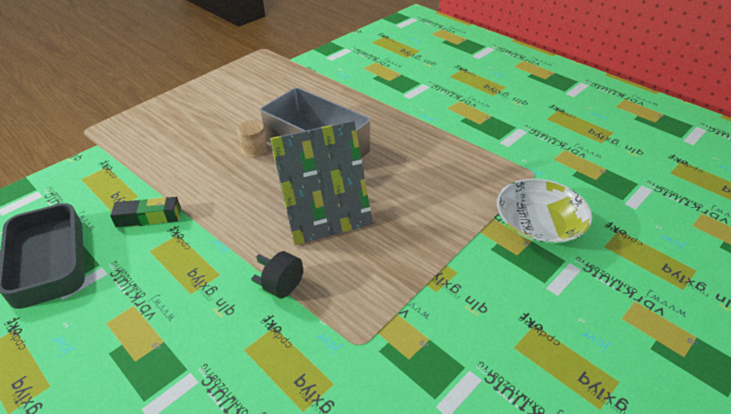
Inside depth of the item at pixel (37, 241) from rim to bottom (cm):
2 centimetres
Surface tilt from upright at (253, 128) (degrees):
89°
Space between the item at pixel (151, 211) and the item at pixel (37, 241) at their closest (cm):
3 centimetres
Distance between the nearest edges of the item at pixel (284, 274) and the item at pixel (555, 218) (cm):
20 centimetres
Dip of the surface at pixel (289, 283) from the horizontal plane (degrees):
90°
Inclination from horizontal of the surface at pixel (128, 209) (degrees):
1°
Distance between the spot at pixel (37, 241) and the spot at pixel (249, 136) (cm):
25 centimetres
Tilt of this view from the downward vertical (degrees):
47°
